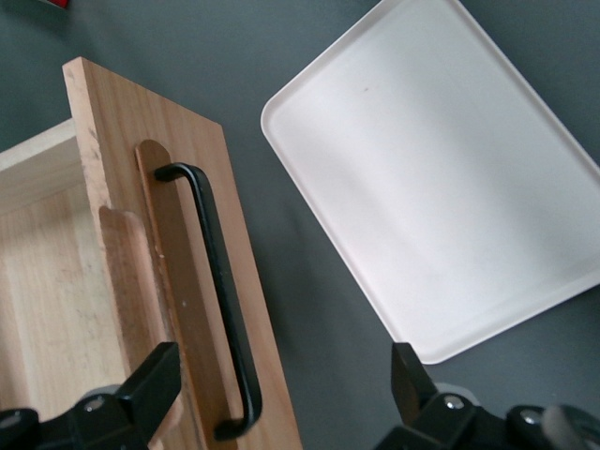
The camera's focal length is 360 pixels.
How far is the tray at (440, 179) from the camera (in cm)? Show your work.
Actual size ≈ 39.0 cm
Edge pixels: (352, 26), (534, 315)
Apparent size = √((534 - 352)² + (315 - 26)²) = 342 px
Depth = focal length × actual size / apparent size = 360 × 39.0 / 342 = 41.1 cm
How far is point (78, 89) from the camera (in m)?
0.20
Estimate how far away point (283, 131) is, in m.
0.48
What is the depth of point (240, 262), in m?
0.29
